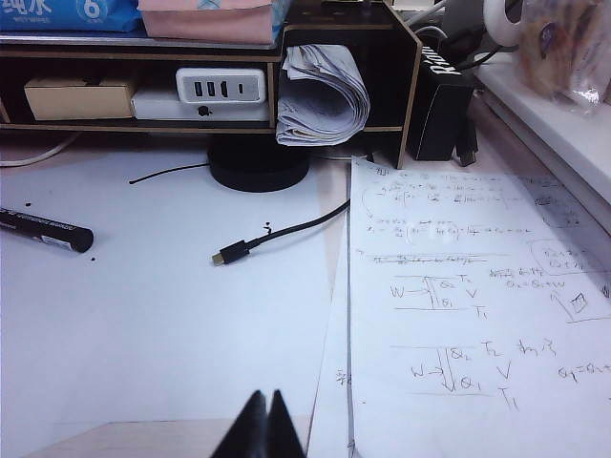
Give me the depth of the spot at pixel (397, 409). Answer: 0.22m, roughly.
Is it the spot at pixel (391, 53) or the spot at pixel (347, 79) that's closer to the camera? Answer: Pretty sure it's the spot at pixel (347, 79).
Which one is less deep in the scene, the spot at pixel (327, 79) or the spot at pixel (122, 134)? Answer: The spot at pixel (327, 79) is closer.
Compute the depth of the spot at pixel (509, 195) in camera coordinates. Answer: It's 0.40m away.
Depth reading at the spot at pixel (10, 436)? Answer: About 0.21m.
